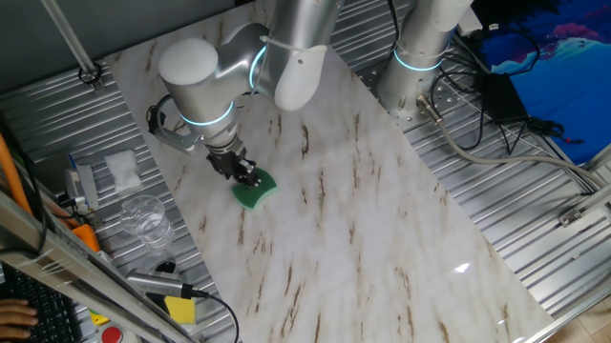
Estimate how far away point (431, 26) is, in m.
0.957
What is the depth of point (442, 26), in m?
0.956
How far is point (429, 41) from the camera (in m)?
0.997
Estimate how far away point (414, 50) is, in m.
1.033
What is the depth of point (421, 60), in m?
1.052
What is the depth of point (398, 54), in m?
1.082
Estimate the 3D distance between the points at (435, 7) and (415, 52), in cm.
15.0
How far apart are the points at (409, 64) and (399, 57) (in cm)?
3.0
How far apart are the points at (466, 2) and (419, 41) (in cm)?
12.8
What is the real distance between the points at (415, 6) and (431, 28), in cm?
5.9
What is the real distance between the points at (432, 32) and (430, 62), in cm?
10.0
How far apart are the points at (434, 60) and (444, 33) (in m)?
0.088
